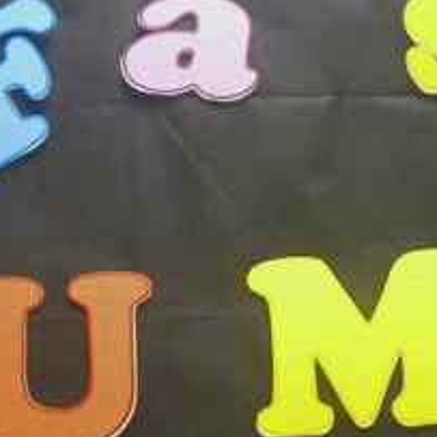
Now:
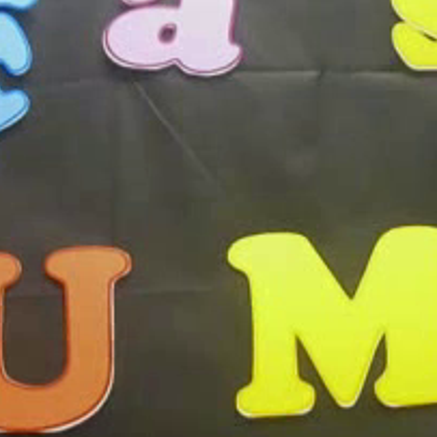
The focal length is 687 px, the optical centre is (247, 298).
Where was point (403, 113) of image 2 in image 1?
[418, 136]
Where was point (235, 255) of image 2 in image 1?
[254, 279]
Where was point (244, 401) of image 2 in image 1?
[264, 422]
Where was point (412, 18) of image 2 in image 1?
[425, 42]
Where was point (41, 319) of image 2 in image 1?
[65, 343]
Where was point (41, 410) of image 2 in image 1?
[66, 431]
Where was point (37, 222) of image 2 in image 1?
[59, 248]
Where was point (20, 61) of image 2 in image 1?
[39, 86]
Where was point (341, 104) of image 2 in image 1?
[357, 128]
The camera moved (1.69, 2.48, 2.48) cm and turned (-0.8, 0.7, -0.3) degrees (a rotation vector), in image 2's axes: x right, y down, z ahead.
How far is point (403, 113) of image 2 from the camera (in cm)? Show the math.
Same point in image 1: (418, 136)
Lens distortion: too large to triangulate
Depth: about 106.6 cm
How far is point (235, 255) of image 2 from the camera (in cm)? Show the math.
Same point in image 1: (254, 279)
Lens distortion: too large to triangulate
Depth: about 100.1 cm
